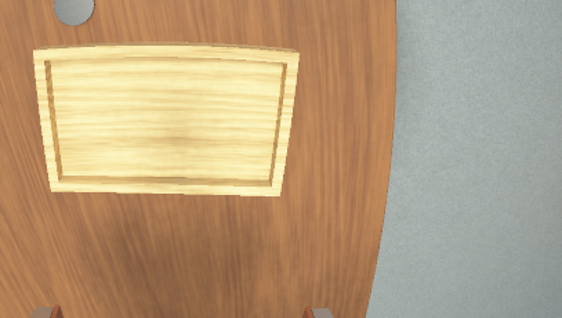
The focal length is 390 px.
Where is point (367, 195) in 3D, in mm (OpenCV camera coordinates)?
(55, 22, 240)

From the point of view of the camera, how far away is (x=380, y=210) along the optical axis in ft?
0.81

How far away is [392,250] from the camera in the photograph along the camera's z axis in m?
1.14

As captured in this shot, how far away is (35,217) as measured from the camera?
198mm

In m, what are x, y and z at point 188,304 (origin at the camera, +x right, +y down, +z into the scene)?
(-0.062, 0.101, 0.250)

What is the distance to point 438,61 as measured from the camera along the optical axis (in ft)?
2.97

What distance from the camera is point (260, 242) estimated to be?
238 millimetres

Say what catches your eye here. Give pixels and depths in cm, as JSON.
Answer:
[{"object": "tray", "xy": [166, 116], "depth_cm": 19.0}, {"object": "coin", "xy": [73, 4], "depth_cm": 15.6}]

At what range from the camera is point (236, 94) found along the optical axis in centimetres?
19.3

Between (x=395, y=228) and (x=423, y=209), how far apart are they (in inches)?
3.95

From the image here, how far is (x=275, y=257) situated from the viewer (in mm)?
246

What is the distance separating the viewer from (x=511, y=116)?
1023 millimetres
